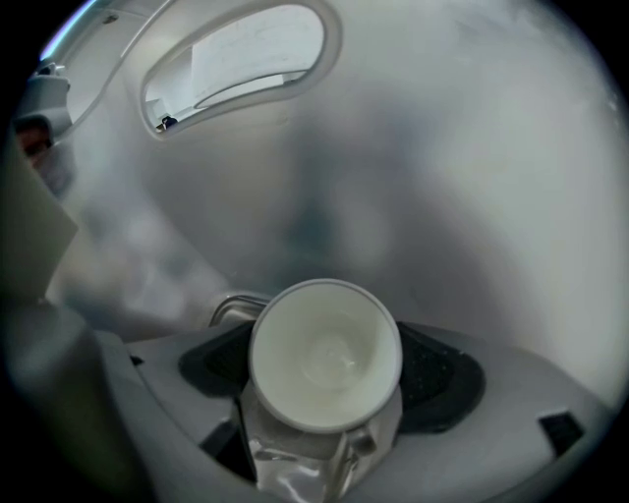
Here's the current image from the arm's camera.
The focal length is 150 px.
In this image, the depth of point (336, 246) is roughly 21.9 centimetres.
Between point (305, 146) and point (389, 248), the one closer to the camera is point (305, 146).
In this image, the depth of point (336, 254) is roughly 21.4 centimetres.
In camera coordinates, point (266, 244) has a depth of 22.2 centimetres.
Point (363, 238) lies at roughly 22.0 centimetres from the camera.
